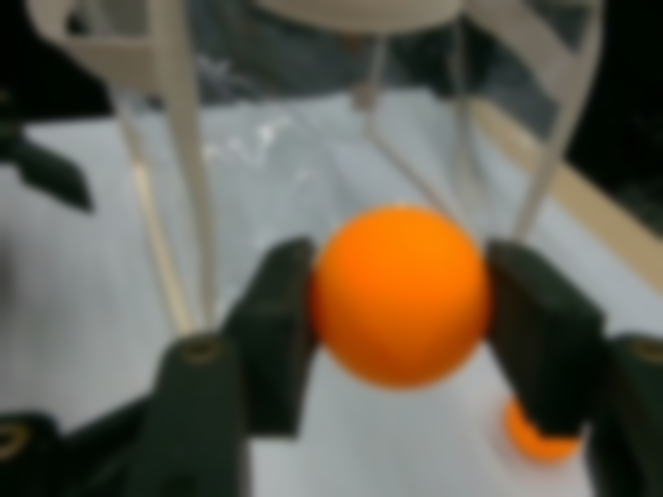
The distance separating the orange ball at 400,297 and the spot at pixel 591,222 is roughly 0.44 m.
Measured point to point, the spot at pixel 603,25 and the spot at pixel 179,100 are 1.46 m apart.
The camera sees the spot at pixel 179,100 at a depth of 0.15 m.
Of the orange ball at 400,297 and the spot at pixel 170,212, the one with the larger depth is the spot at pixel 170,212.
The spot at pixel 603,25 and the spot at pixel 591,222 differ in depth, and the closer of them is the spot at pixel 591,222.
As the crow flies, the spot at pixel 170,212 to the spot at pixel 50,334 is 0.12 m.
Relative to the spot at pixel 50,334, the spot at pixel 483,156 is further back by 0.18 m.
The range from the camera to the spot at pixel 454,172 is 0.42 m.
